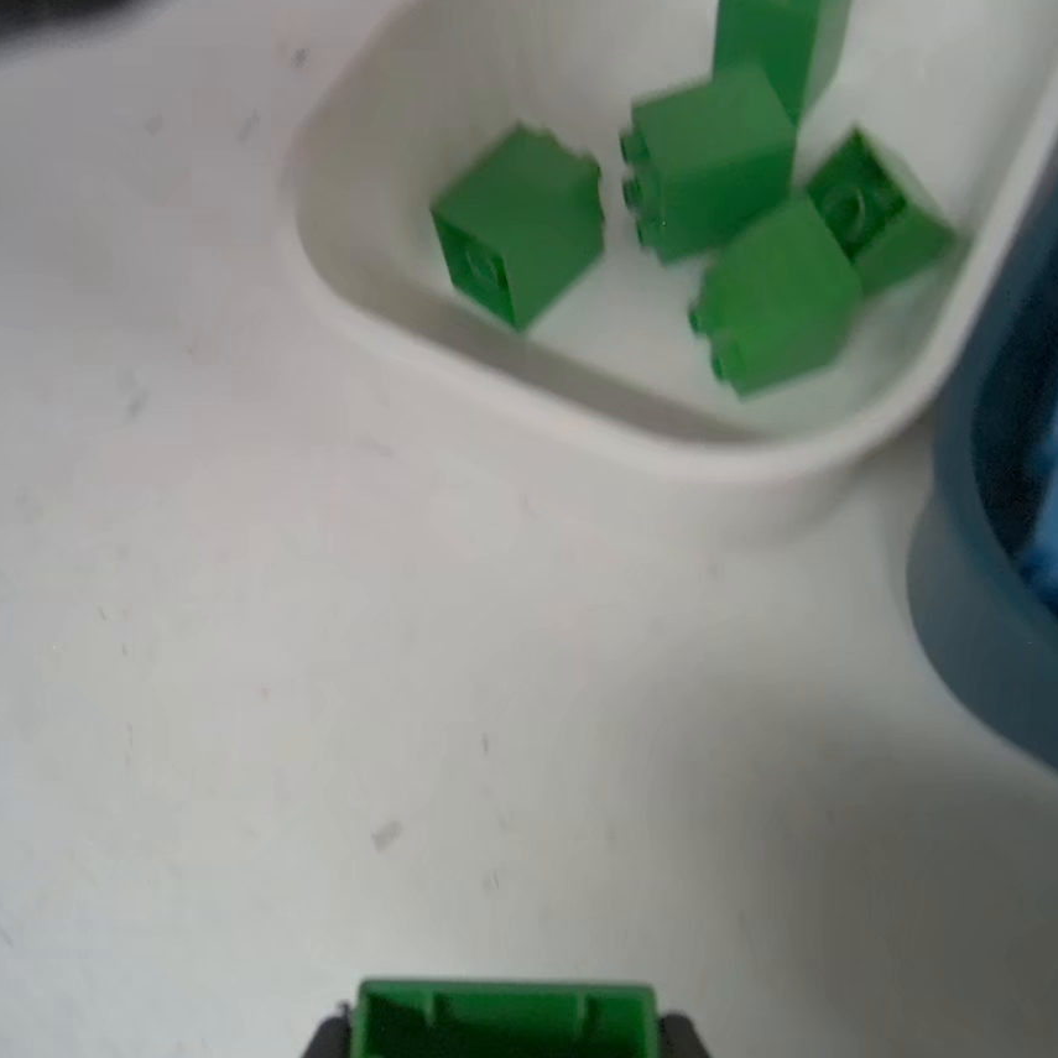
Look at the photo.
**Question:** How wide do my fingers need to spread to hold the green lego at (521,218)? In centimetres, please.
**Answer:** It's about 5.2 centimetres across.

